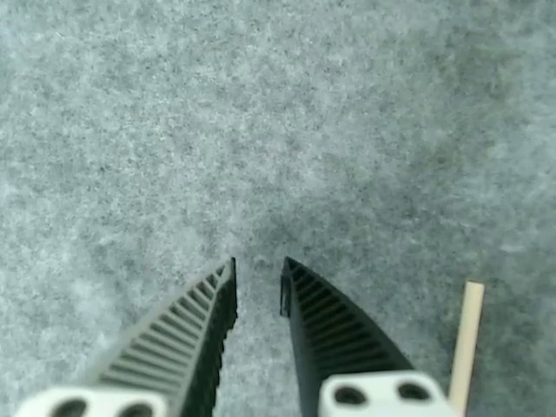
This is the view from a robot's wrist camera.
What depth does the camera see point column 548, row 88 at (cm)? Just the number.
13.7
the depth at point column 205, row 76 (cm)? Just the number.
14.5
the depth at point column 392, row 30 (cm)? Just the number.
14.0
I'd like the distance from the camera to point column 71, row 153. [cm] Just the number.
15.3
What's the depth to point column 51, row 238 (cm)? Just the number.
15.0
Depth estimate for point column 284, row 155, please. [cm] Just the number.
14.3
